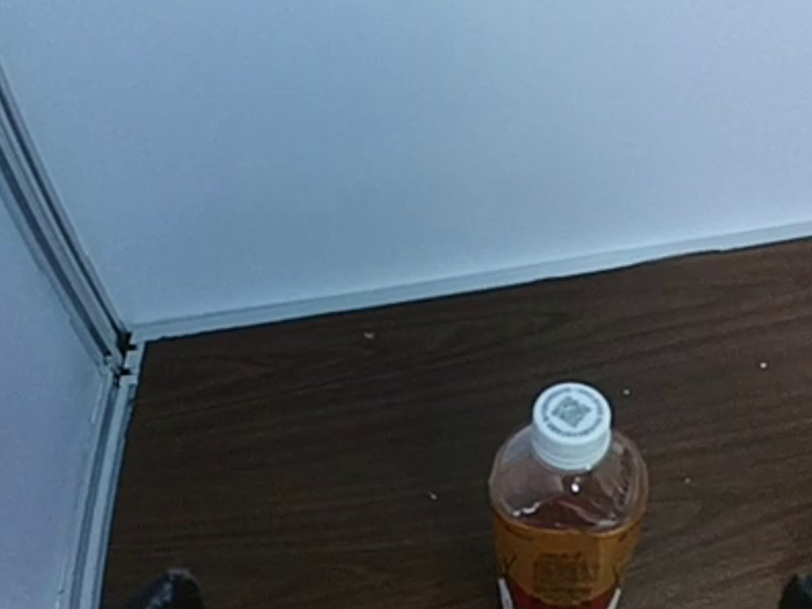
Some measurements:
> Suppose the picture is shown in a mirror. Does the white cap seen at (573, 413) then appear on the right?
No
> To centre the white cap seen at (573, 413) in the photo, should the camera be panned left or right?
Right
